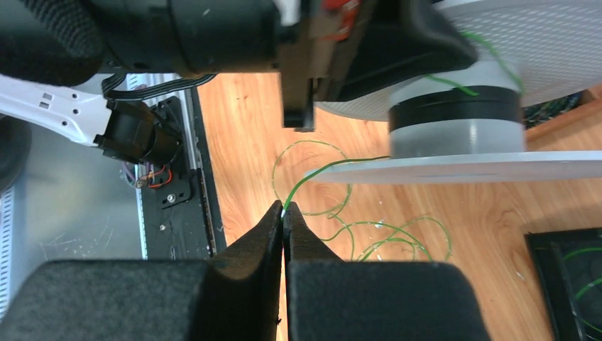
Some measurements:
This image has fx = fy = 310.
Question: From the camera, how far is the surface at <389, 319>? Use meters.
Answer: 0.030 meters

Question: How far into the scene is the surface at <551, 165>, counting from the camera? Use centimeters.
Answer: 11.9 centimeters

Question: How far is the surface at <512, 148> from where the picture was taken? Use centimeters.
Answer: 16.5 centimeters

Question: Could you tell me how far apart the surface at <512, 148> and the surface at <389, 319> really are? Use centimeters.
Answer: 17.5 centimeters

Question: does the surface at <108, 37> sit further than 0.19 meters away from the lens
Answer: No

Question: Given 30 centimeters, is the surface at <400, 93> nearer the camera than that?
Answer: Yes

